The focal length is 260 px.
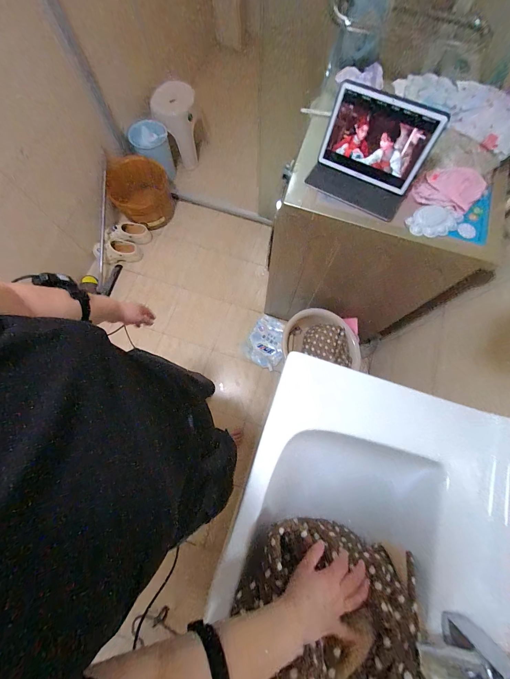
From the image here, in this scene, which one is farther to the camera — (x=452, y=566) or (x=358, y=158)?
(x=358, y=158)

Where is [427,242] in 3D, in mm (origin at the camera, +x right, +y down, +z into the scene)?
(473, -267, 706)

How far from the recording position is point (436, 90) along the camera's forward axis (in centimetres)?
81.8

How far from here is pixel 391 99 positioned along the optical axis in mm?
595

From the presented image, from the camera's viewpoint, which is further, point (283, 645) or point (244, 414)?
point (244, 414)

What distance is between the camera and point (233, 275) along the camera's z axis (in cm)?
164.3

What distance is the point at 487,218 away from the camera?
709 millimetres

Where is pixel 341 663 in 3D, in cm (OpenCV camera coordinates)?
(13.8, 51.6, 41.0)

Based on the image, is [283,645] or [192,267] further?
[192,267]

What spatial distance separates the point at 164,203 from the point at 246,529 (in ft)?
5.983

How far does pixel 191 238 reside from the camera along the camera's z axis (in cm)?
170.4

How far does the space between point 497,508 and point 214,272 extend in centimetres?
157.9

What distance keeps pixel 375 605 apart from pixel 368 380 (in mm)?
387

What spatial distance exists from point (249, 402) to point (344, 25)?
1.480 metres

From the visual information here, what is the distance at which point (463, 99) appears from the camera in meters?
0.723

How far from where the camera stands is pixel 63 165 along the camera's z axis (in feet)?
4.195

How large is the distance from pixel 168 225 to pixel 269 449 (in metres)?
1.638

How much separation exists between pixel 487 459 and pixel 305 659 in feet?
1.627

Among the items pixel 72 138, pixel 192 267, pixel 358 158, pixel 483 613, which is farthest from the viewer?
pixel 192 267

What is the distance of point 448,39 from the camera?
0.844 meters

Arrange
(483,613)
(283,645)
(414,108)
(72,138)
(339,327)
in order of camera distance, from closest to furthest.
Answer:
(283,645) → (483,613) → (414,108) → (339,327) → (72,138)

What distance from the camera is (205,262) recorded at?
1.689 meters

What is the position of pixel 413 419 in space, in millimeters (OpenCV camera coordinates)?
(348, 175, 564)
